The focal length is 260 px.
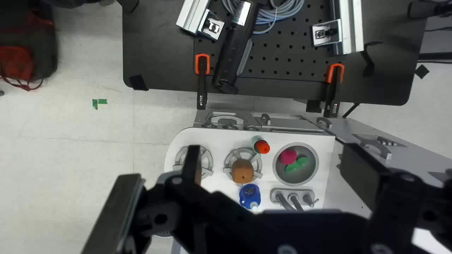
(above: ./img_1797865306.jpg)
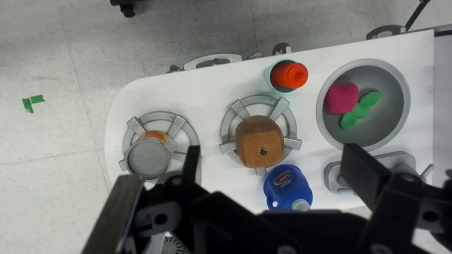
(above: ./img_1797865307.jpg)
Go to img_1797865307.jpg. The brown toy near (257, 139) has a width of 0.08 m.
